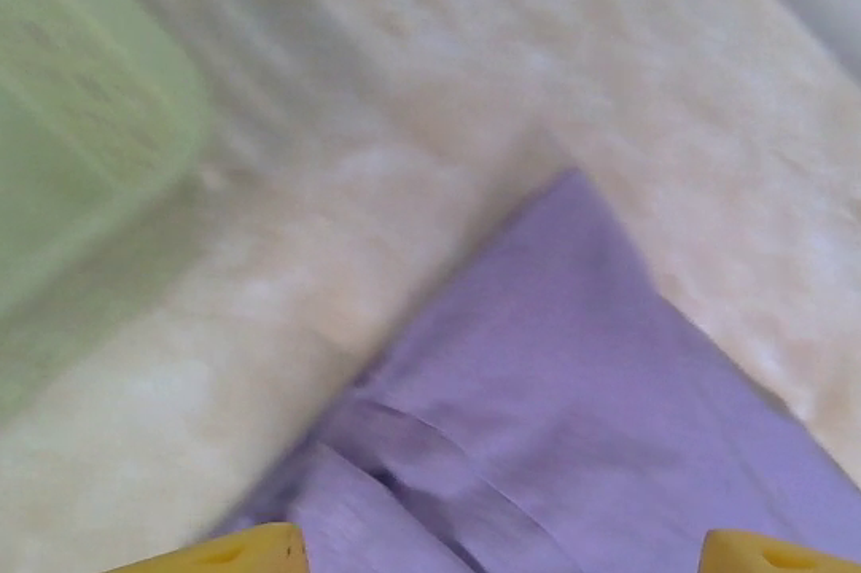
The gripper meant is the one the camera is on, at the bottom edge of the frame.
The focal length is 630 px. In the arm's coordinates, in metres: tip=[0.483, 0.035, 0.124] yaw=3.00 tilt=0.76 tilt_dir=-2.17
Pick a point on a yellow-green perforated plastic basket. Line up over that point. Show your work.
Yellow-green perforated plastic basket: pixel (104, 101)
Where the gripper would land: (362, 507)
Gap right in the image ~ -0.073 m
Gap up in the image ~ 0.091 m
Image right, in the arm's axes = (cos(yaw), sin(yaw)) = (cos(3.00), sin(3.00)) = (-0.990, 0.141)
Image up, in the arm's axes = (-sin(yaw), cos(yaw)) = (-0.141, -0.990)
Move = gap right * image right + gap up * image up = -0.073 * (-0.990, 0.141) + 0.091 * (-0.141, -0.990) = (0.059, -0.100) m
Target = tip + move = (0.483, 0.035) + (0.059, -0.100) = (0.542, -0.065) m
Distance to move = sqrt(0.059**2 + (-0.100)**2) = 0.116 m
Lined up before moving (within 0.02 m)? 0.116 >= 0.02, so no
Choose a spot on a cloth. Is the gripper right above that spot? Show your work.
Cloth: pixel (506, 498)
Where the gripper would land: (362, 507)
Gap right in the image ~ 0.048 m
Gap up in the image ~ 0.002 m
Image right, in the arm's axes = (cos(yaw), sin(yaw)) = (cos(3.00), sin(3.00)) = (-0.990, 0.141)
Image up, in the arm's axes = (-sin(yaw), cos(yaw)) = (-0.141, -0.990)
Move = gap right * image right + gap up * image up = 0.048 * (-0.990, 0.141) + 0.002 * (-0.141, -0.990) = (-0.048, 0.005) m
Target = tip + move = (0.483, 0.035) + (-0.048, 0.005) = (0.435, 0.040) m
Distance to move = sqrt((-0.048)**2 + 0.005**2) = 0.048 m
Lined up (within 0.02 m)? 0.048 >= 0.02, so no
